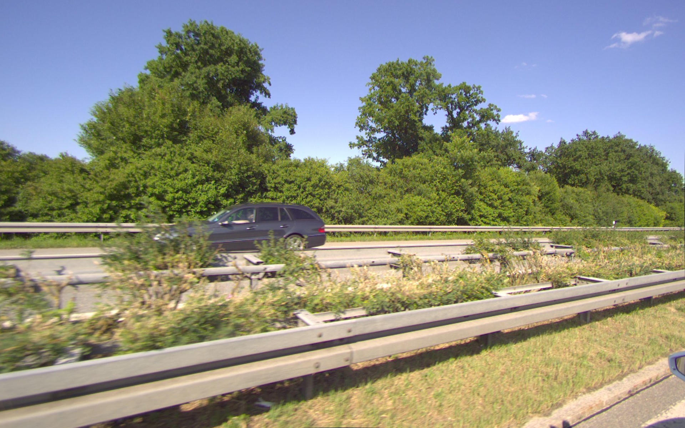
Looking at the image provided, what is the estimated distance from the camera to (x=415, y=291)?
116 inches

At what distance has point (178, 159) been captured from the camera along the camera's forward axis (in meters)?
15.6

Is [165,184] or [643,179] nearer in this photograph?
[165,184]

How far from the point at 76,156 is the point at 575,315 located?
18863 mm

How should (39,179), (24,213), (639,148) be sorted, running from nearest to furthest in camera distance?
1. (24,213)
2. (39,179)
3. (639,148)

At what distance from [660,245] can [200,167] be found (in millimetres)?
15972

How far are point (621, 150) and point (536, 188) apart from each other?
42105 millimetres

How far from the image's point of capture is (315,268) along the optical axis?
141 inches

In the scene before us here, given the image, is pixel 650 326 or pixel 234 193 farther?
pixel 234 193

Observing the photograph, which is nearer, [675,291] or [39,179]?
[675,291]

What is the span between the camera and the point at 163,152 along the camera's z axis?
1647cm

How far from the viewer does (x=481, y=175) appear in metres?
27.2

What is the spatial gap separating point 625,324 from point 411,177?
21.5m

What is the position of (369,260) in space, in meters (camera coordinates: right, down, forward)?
(0.29, 0.50, 4.18)

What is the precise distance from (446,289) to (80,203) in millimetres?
15839

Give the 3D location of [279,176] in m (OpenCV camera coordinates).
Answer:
(-3.38, -1.99, 18.21)

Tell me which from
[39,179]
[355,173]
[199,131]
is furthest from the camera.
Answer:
[355,173]

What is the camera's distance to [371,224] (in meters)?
11.3

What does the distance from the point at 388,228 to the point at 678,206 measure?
209 ft

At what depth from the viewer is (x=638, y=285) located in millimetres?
4727

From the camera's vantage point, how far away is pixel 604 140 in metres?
56.3

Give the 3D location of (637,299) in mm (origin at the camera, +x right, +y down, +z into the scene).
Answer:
(4596, 1255, 5526)

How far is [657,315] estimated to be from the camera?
4.87 m
